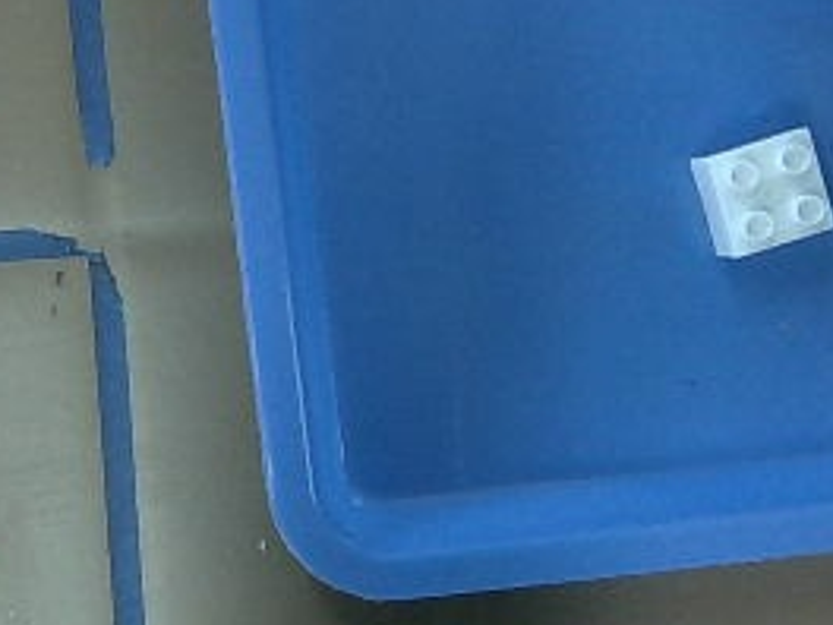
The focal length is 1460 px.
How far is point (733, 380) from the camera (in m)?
0.470
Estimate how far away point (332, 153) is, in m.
0.464
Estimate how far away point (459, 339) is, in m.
0.469
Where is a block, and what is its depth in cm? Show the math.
Position in the image: (762, 187)
Edges: (704, 212), (822, 177)
Span in the image = √((822 − 704)² + (212 − 177)²) = 123 px
Real span ≈ 3.6 cm
Depth = focal length × real span ÷ span in the image = 1460 × 3.6 ÷ 123 = 42.7 cm
